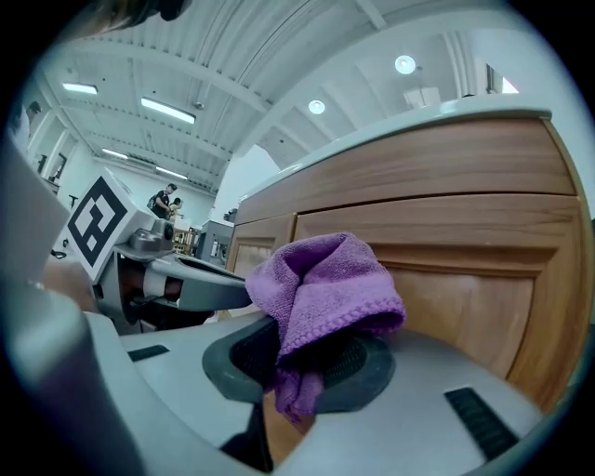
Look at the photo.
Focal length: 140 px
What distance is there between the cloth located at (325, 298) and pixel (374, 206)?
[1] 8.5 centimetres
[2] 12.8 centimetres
1
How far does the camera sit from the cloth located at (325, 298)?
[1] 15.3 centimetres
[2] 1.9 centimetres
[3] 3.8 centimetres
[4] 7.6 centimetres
4
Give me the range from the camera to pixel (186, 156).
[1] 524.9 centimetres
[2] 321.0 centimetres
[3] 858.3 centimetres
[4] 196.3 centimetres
2
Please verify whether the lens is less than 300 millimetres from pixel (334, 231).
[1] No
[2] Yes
2
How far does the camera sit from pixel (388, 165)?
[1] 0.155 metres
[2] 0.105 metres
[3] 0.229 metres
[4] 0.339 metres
2
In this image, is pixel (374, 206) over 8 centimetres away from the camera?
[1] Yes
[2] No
1
